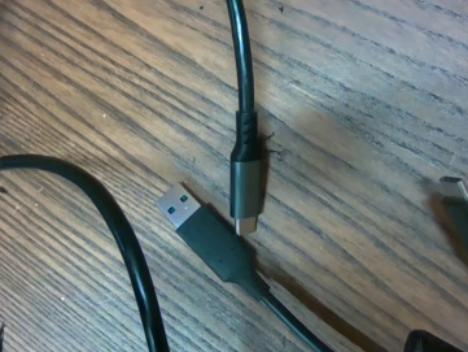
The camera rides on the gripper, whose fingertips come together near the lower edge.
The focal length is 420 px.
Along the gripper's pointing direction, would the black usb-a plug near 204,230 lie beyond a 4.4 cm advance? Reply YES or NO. YES
